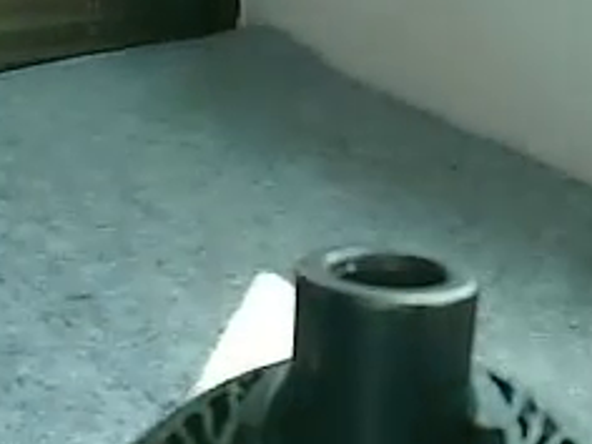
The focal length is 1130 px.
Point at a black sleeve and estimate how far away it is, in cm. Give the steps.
Position in the image: (370, 430)
Opposite edges: (264, 437), (475, 437)
Apparent size = 475 - 264 = 211 px
True size: about 2.1 cm
Depth = focal length * true size / apparent size = 1130 * 2.1 / 211 = 11.2 cm
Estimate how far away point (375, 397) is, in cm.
10.8
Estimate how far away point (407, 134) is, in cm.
69.4
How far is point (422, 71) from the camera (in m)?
0.728
